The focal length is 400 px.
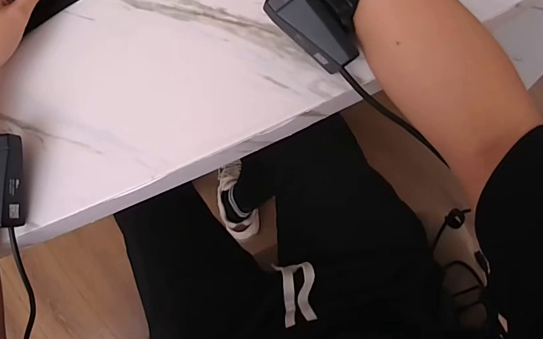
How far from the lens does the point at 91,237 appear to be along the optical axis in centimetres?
108.4

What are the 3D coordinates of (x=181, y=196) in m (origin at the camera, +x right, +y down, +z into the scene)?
(-0.140, 0.044, 0.625)

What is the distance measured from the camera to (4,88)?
0.998 feet

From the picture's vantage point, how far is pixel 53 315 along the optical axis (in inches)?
40.31

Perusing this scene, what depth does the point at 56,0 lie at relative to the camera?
0.323 m

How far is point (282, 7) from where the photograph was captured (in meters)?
0.256

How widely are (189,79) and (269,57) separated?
63 millimetres

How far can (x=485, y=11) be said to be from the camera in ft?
0.963

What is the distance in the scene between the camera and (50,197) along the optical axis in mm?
278

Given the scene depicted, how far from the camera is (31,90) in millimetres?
302

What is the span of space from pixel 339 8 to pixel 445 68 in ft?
0.269

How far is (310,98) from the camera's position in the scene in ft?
0.938

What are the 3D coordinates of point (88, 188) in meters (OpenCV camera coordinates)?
(-0.134, 0.018, 0.278)

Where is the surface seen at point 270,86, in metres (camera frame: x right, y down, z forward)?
(-0.001, -0.060, 0.290)
